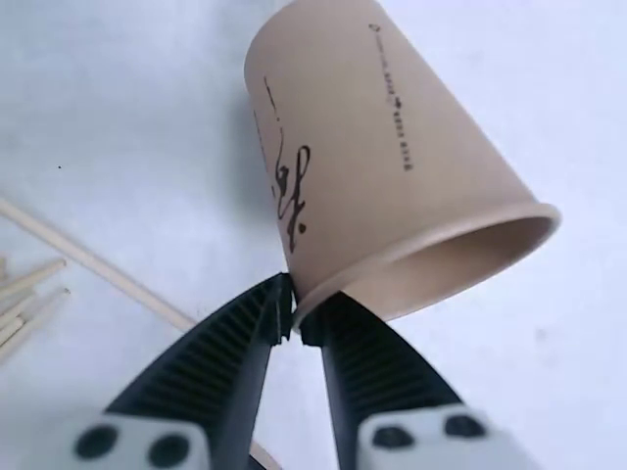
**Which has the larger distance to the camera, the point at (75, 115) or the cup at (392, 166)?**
The point at (75, 115) is the more distant one.

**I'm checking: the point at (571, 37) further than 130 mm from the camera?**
Yes

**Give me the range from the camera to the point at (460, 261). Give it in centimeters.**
Roughly 15.3 cm from the viewpoint.

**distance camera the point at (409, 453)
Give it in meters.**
About 0.072 m from the camera.

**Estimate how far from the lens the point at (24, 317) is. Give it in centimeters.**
Close to 21.3 cm.

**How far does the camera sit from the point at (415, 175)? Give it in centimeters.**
Roughly 10.1 cm from the viewpoint.

